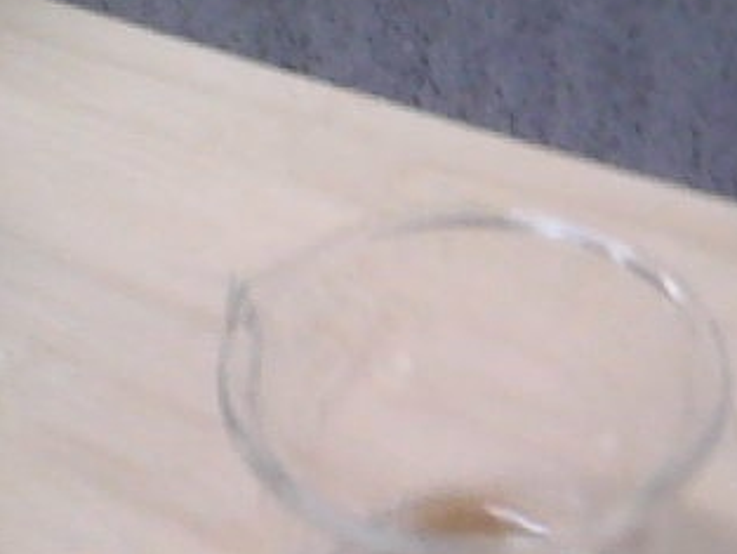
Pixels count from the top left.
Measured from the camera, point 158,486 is 176 mm away.
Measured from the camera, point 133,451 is 182 mm away.
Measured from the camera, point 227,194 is 233 mm away.
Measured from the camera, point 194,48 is 278 mm away.
